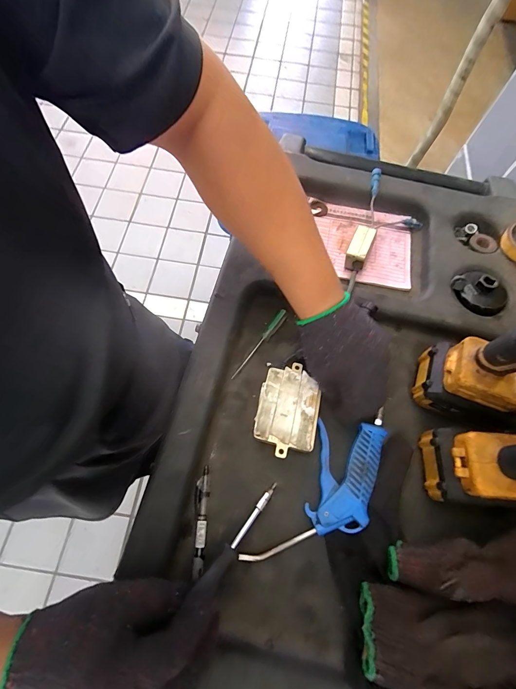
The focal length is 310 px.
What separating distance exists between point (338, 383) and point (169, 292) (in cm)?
135.6

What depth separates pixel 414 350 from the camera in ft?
1.445

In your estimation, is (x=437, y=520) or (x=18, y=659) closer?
(x=18, y=659)

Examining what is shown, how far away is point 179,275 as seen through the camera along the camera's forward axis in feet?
4.994

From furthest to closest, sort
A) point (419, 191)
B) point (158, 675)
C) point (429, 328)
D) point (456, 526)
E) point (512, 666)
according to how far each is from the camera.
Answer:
point (419, 191) → point (429, 328) → point (456, 526) → point (512, 666) → point (158, 675)

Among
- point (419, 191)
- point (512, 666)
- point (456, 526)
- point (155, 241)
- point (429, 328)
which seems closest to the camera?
point (512, 666)

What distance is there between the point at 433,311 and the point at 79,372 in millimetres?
435

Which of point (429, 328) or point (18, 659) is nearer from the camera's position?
point (18, 659)

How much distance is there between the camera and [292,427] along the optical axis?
0.368 m

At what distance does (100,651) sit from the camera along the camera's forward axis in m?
0.223

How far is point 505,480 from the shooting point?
30.0 cm

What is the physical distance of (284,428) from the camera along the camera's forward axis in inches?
14.45

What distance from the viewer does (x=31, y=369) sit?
0.250 m

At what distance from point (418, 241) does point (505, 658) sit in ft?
1.638

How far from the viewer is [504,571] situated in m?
0.297

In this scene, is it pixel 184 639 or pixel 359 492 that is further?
pixel 359 492

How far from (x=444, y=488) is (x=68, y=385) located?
387 mm

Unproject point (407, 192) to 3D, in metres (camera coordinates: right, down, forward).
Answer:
(0.249, -0.254, 0.524)

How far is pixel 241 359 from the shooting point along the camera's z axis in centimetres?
42.1

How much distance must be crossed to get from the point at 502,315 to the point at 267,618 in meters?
0.476

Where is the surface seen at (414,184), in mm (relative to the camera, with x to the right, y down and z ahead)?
(260, -265, 523)

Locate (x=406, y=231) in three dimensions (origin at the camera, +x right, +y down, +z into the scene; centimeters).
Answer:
(24.4, -18.6, 51.6)

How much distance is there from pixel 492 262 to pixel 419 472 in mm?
331
